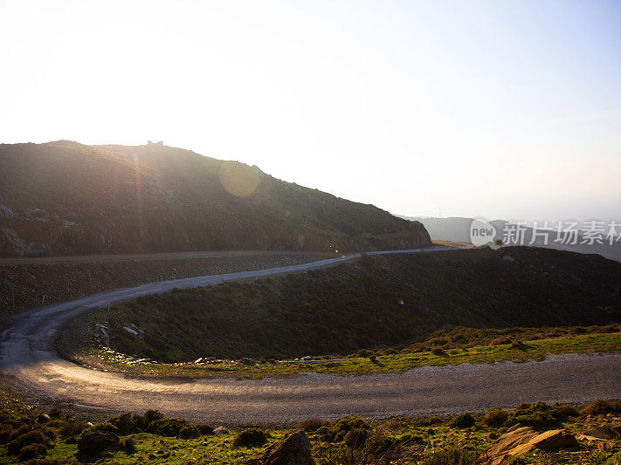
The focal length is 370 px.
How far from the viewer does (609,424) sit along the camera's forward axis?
35.1ft

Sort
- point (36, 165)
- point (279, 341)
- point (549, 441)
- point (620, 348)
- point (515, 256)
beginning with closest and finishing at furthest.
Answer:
point (549, 441), point (620, 348), point (279, 341), point (36, 165), point (515, 256)

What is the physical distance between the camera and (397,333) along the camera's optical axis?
37715mm

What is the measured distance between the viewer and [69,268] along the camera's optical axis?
104 ft

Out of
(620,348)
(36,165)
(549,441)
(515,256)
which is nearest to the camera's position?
(549,441)

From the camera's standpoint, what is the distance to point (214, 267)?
43.0 meters

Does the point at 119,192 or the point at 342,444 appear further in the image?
the point at 119,192

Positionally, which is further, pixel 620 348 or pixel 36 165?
pixel 36 165

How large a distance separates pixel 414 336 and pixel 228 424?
2846 cm

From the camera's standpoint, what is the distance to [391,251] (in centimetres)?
6753

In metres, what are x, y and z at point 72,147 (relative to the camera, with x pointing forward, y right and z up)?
(53.88, -34.25, 12.20)

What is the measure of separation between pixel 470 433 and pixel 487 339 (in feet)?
53.1

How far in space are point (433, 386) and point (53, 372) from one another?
17366 mm

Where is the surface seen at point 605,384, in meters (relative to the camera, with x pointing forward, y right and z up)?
(15.58, 12.50, -6.44)

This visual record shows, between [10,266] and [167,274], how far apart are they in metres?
12.8

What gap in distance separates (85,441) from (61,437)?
1.80m

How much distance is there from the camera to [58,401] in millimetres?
14478

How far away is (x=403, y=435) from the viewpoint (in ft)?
35.0

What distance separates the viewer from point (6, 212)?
118 ft

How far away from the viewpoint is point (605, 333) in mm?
23686

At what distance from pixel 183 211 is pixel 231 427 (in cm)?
4272

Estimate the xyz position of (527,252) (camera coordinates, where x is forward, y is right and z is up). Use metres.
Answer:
(76.64, 45.22, -4.21)

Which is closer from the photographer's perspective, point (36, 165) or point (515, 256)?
point (36, 165)
